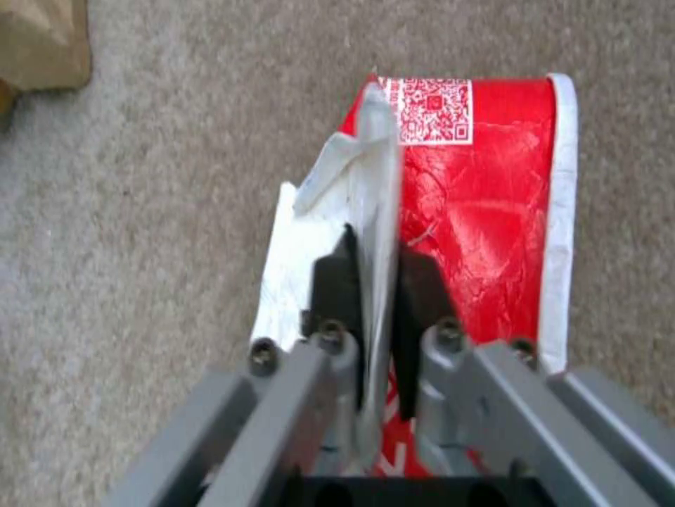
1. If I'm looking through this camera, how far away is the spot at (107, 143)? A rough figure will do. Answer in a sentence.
The spot at (107, 143) sits about 164 mm away.
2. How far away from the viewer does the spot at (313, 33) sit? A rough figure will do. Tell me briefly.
151 mm.
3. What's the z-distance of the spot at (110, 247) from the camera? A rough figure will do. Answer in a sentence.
That's 153 mm.
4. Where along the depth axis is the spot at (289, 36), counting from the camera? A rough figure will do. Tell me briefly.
154 mm.
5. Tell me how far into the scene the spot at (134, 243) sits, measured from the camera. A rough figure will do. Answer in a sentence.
The spot at (134, 243) sits about 151 mm away.
